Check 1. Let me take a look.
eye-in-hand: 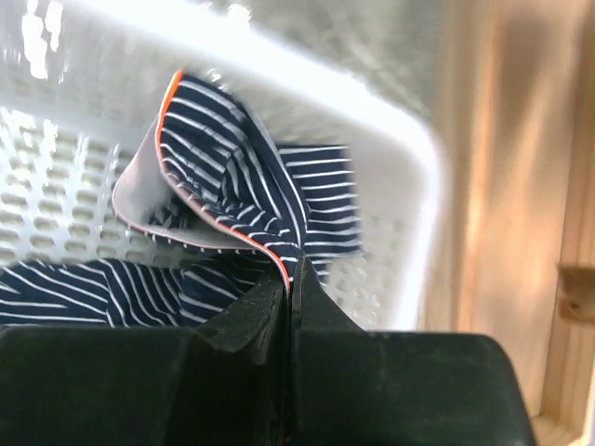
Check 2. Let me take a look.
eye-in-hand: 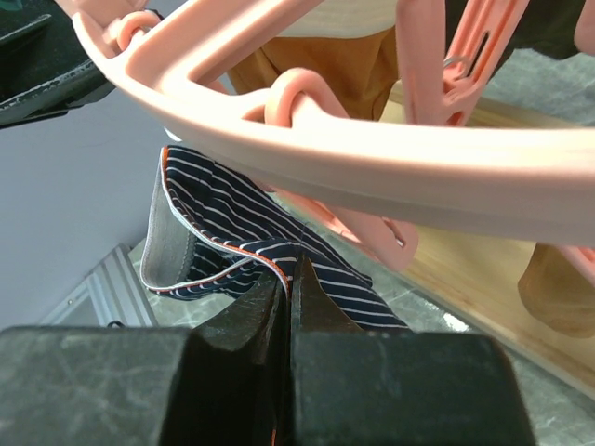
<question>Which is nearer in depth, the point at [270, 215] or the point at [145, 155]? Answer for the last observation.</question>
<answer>The point at [270, 215].</answer>
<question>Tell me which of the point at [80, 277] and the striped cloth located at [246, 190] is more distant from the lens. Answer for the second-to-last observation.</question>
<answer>The point at [80, 277].</answer>
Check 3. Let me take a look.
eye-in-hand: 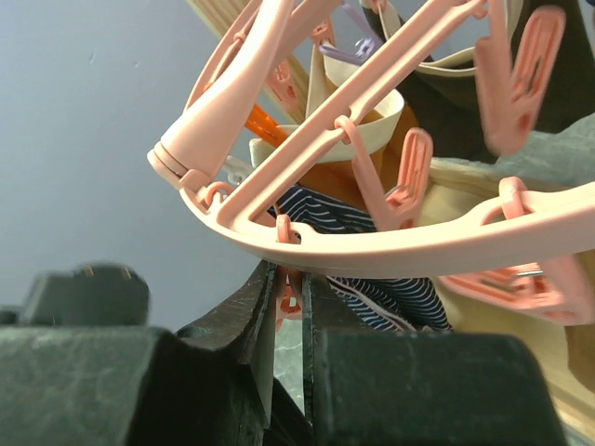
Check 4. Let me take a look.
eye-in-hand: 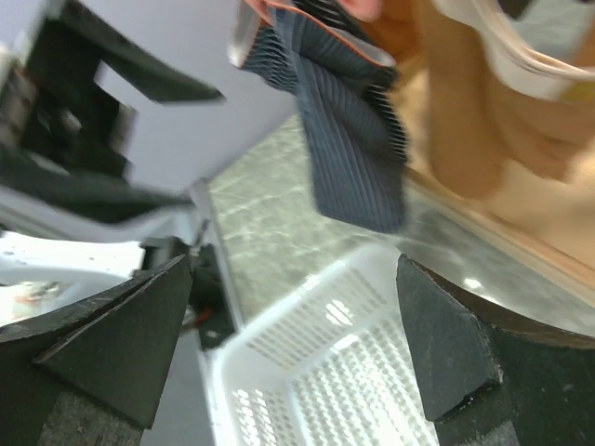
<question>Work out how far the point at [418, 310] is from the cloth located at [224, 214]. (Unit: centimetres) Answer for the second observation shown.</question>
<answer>33 centimeters.</answer>
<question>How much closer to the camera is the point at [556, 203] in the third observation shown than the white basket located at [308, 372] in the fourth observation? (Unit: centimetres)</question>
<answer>40 centimeters.</answer>
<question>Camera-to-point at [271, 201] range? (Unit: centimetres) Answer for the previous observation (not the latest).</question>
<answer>14 centimeters.</answer>
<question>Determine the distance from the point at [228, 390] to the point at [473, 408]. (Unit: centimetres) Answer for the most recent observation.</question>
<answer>39 centimeters.</answer>
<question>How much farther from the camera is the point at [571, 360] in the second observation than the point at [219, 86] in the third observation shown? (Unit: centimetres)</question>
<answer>15 centimeters.</answer>
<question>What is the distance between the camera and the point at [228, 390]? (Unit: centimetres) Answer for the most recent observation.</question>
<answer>42 centimeters.</answer>
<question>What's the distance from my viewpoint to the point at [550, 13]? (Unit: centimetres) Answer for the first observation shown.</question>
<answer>37 centimeters.</answer>
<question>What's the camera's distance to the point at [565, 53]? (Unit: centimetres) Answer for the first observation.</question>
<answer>39 centimeters.</answer>
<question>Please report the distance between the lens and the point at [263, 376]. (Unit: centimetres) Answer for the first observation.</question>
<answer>6 centimeters.</answer>
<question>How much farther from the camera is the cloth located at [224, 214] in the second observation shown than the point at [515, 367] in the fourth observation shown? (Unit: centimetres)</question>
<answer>10 centimeters.</answer>
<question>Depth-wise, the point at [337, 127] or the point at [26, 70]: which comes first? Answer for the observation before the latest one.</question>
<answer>The point at [337, 127].</answer>
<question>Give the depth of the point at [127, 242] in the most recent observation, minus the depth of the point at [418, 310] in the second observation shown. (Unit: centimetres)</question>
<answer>10 centimeters.</answer>
